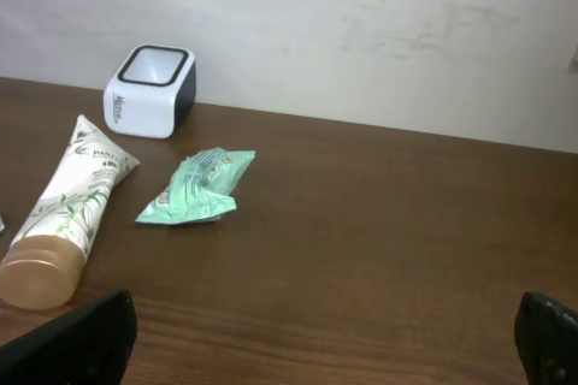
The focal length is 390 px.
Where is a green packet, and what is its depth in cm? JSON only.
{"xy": [195, 200], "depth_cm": 35.0}
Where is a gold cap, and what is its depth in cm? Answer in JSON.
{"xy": [36, 276], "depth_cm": 26.6}
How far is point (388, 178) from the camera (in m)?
0.488
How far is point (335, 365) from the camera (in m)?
0.264
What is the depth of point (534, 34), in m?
0.538
